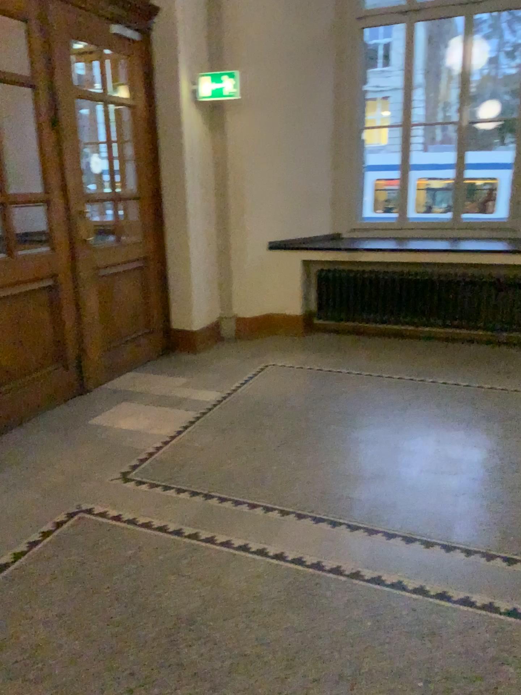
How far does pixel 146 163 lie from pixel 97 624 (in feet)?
12.3

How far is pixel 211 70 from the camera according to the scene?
4945 mm

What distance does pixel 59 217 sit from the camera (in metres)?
3.91

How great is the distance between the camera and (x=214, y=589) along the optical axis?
2166 millimetres

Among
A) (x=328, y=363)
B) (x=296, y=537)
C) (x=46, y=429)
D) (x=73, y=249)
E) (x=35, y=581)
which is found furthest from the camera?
(x=328, y=363)

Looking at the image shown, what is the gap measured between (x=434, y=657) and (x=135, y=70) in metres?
4.40

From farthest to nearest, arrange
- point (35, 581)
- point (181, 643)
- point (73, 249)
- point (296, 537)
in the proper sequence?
point (73, 249), point (296, 537), point (35, 581), point (181, 643)

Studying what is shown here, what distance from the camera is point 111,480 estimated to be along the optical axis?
2.97 m

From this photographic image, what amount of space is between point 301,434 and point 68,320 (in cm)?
186

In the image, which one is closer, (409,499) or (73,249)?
(409,499)

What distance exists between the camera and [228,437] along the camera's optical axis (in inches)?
137

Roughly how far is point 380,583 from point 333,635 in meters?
0.33

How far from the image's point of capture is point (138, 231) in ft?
15.7

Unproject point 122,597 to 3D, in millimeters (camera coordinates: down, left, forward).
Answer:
(954, 509, 2127)

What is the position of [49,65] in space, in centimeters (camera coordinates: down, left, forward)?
(-176, 135, 368)

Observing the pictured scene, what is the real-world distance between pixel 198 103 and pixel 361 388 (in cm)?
281

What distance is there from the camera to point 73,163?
156 inches

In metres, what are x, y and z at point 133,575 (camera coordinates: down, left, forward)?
(0.92, 0.49, 2.24)

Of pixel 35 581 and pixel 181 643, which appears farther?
pixel 35 581

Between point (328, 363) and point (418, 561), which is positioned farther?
point (328, 363)

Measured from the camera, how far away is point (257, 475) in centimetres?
301

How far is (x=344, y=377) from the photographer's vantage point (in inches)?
176

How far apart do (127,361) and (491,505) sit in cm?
308
